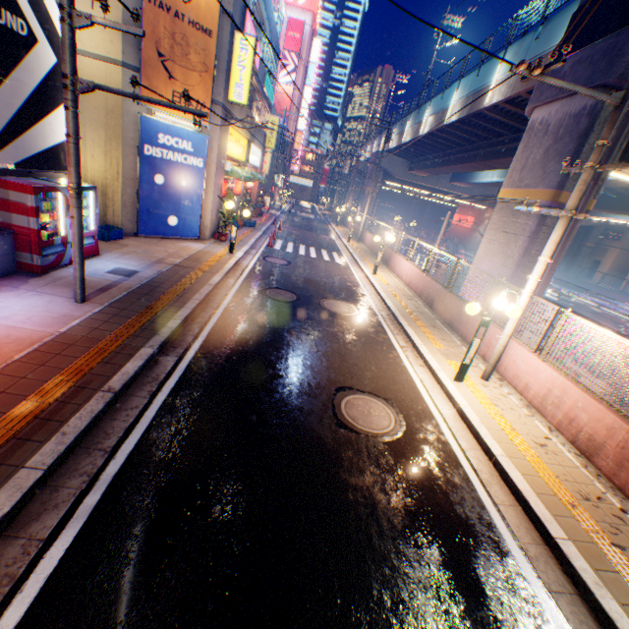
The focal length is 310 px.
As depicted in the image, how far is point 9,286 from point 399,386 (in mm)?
8888

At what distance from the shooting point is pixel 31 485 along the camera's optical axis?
325 centimetres

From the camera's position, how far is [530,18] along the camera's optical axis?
13.9 metres

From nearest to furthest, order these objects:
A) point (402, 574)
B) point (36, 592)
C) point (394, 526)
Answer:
point (36, 592)
point (402, 574)
point (394, 526)

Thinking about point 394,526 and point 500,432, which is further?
point 500,432

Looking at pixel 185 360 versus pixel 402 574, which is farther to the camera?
pixel 185 360

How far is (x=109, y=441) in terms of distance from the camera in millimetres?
4141

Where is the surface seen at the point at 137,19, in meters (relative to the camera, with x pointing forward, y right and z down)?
(5.17, -2.92, -4.85)

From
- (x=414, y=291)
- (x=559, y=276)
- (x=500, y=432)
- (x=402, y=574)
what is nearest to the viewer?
(x=402, y=574)

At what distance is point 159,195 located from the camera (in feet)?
41.7

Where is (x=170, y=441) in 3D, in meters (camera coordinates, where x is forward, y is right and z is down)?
(4.37, -2.00, 1.77)

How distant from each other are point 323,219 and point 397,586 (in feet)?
147

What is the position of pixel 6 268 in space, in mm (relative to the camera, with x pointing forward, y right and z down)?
(7191, -7045, -1045)

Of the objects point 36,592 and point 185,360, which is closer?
point 36,592

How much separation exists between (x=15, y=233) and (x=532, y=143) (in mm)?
15849

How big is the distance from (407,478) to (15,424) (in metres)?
5.25

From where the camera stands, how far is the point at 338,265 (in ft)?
58.6

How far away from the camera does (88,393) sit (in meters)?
4.56

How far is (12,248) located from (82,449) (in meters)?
6.13

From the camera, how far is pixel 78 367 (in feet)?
16.4

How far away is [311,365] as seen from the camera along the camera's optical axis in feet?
23.4

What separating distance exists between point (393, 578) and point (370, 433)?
86.6 inches

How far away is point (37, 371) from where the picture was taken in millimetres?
4738
